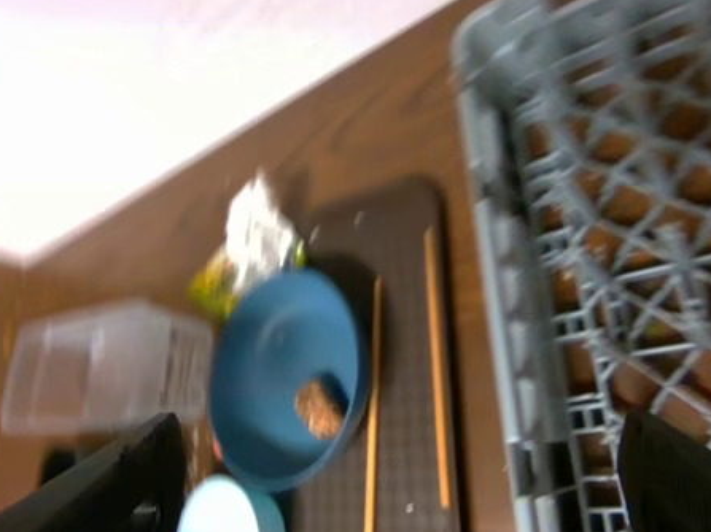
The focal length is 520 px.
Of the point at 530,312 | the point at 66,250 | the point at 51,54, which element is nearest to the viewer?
the point at 530,312

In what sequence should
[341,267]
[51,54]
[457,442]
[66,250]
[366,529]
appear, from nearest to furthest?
[457,442]
[366,529]
[341,267]
[51,54]
[66,250]

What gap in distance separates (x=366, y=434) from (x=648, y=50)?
39.9 centimetres

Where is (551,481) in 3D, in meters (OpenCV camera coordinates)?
(0.121, 0.134, 0.309)

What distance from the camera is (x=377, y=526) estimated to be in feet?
1.449

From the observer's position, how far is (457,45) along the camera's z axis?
15.71 inches

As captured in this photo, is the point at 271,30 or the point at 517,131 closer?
the point at 517,131

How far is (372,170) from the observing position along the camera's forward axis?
55.9 centimetres

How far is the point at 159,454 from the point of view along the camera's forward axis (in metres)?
0.089

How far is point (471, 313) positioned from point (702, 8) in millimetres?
288

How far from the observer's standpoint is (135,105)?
684 millimetres

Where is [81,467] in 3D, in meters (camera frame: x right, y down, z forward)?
(-0.038, 0.028, 0.076)

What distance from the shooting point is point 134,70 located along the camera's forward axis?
629 millimetres

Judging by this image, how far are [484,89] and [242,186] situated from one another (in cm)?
39.0

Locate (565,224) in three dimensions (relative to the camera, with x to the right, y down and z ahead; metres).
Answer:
(0.166, -0.033, 0.394)

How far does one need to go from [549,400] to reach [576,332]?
0.061 meters

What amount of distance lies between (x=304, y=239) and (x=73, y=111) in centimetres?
35.5

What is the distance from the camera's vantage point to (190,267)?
0.728m

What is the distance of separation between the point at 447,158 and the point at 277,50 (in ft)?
0.835

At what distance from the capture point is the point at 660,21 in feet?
1.198

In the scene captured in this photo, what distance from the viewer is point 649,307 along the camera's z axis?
33.3 cm

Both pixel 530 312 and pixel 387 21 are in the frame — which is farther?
pixel 387 21

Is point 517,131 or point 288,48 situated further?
point 288,48
